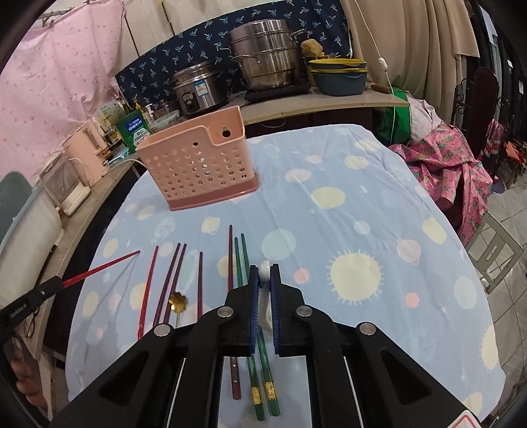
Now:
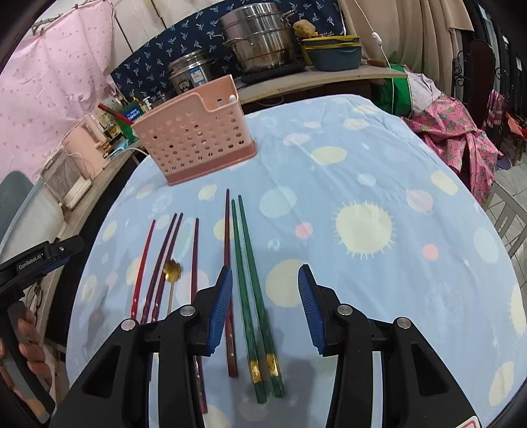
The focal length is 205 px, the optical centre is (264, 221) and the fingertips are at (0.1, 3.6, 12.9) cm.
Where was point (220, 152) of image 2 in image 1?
[223, 185]
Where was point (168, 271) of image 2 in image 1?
[173, 302]
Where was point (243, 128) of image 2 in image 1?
[247, 163]
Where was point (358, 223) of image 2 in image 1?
[351, 271]
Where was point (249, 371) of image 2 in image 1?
[250, 395]
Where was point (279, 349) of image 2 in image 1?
[276, 379]
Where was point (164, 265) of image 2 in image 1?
[170, 296]
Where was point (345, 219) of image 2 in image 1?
[339, 267]
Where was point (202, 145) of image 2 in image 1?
[206, 177]
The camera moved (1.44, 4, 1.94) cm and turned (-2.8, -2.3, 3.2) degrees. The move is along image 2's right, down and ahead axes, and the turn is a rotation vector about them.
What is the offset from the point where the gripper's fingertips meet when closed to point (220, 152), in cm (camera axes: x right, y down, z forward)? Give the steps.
In image 1: (223, 185)
Lens distortion: too large to triangulate
Depth ~ 33.1 cm
Right of the camera ~ -7.6 cm
Down from the camera ~ -11.7 cm
From the fingertips = (right, down, depth) - fingertips = (-7.6, -11.7, 33.1) - (0.1, 3.6, 12.9) = (-7.7, -15.3, 20.2) cm
Between the fingers? no
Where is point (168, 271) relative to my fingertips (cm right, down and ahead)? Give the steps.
In image 1: (173, 302)
Lens distortion: too large to triangulate
Depth ~ 22.2 cm
Right of the camera ~ -11.7 cm
Down from the camera ~ 6.0 cm
From the fingertips = (right, down, depth) - fingertips = (-11.7, 6.0, 22.2) - (0.1, 3.6, 12.9) = (-11.8, 2.4, 9.3) cm
Between the fingers? no
